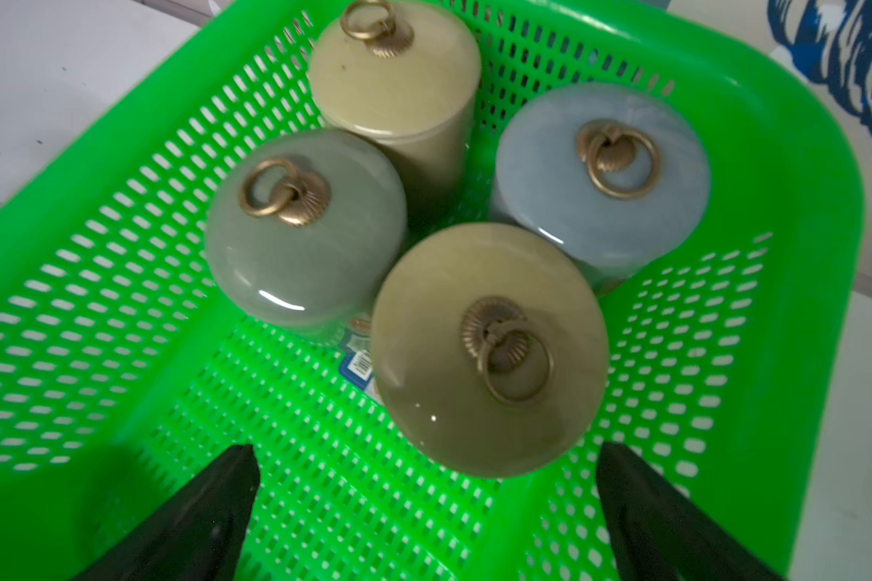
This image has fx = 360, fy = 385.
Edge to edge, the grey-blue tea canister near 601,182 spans 3.1 inches.
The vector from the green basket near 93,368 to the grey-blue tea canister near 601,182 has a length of 9.4 inches.
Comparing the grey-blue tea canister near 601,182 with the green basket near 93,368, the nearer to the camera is the grey-blue tea canister.
